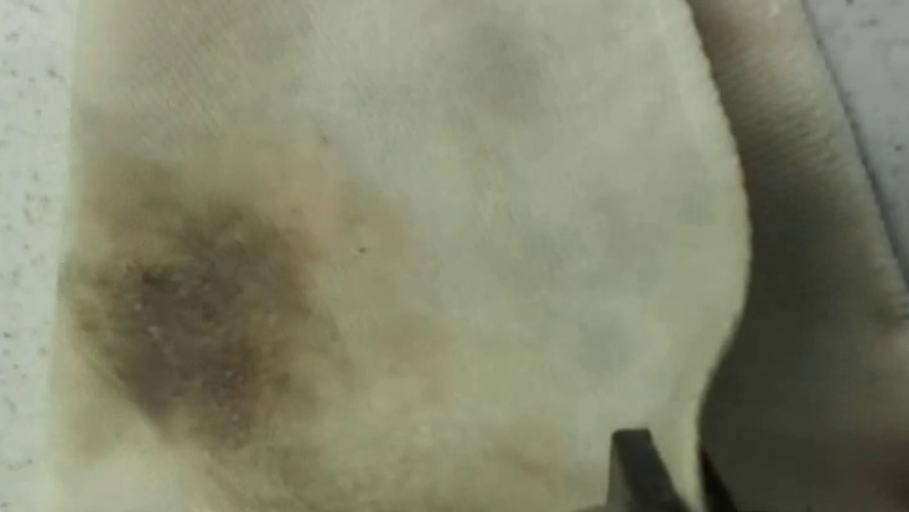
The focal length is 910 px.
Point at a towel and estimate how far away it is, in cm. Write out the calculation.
Position in the image: (405, 268)
Edges: (54, 341), (845, 123)
Apparent span = √((845 − 54)² + (341 − 123)²) = 820 px
Actual span ≈ 19.0 cm
Depth = focal length × actual span / apparent span = 910 × 19.0 / 820 = 21.1 cm
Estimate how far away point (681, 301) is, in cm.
18.6
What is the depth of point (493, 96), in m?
0.184
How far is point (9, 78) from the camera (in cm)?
20.7
